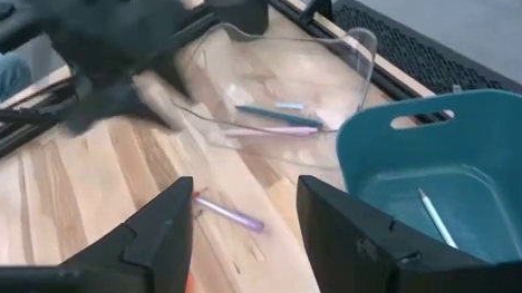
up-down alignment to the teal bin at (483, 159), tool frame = Down 11.8 cm.
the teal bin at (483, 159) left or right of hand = Right.
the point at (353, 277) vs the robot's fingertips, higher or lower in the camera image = Lower.
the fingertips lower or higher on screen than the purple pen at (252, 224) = Higher.
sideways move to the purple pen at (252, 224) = Right 4.4 cm.
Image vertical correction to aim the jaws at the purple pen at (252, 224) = Down.
